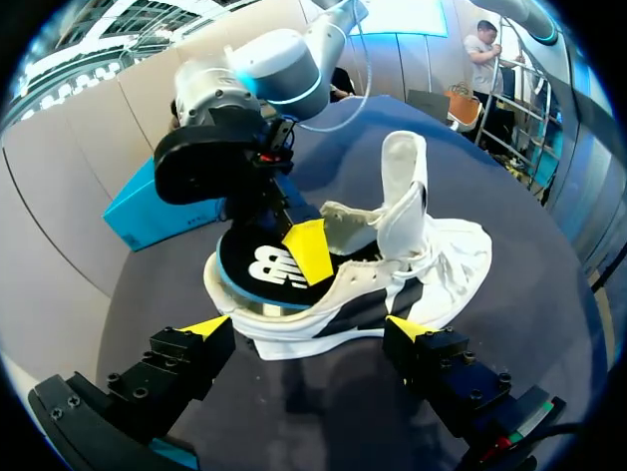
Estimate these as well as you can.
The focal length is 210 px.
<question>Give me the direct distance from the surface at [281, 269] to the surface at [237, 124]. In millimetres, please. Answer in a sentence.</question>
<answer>The surface at [281, 269] and the surface at [237, 124] are 127 mm apart.</answer>
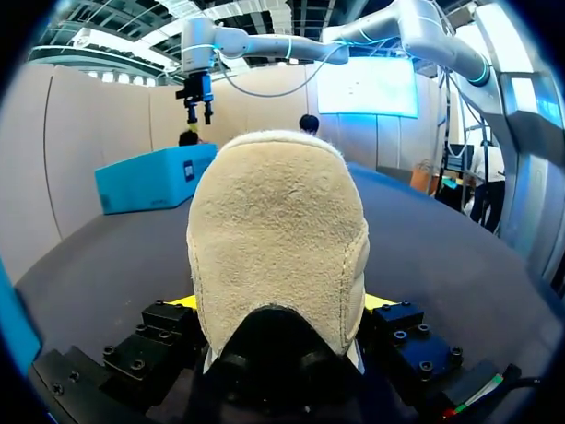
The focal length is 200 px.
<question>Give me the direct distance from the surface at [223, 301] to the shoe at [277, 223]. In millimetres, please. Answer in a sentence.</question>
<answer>The surface at [223, 301] and the shoe at [277, 223] are 32 mm apart.</answer>
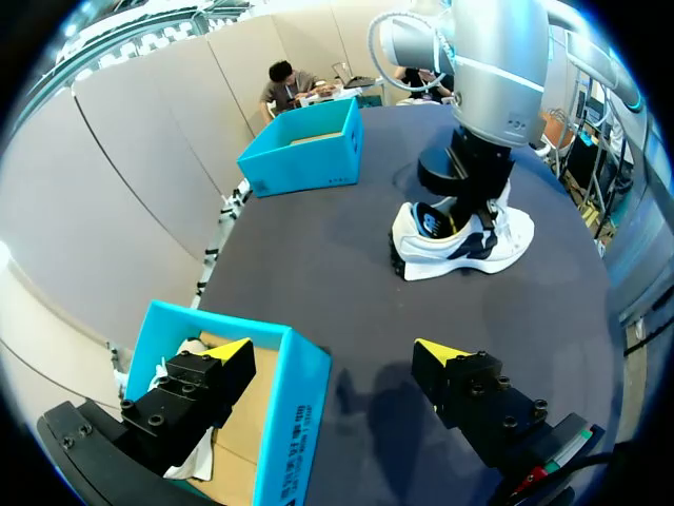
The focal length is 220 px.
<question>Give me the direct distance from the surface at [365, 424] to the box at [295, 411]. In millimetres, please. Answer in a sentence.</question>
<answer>The surface at [365, 424] and the box at [295, 411] are 117 mm apart.</answer>
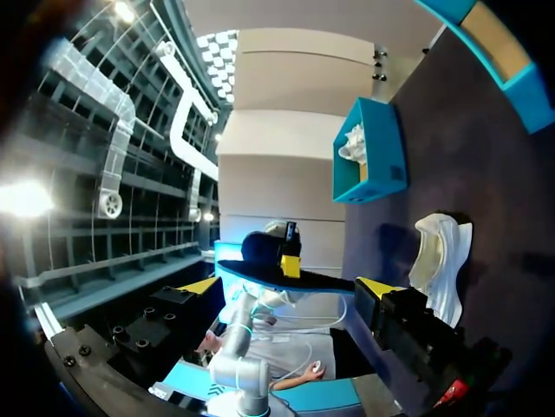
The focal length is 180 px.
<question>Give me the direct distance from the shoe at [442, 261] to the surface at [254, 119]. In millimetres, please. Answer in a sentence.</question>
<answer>The shoe at [442, 261] and the surface at [254, 119] are 2208 mm apart.</answer>
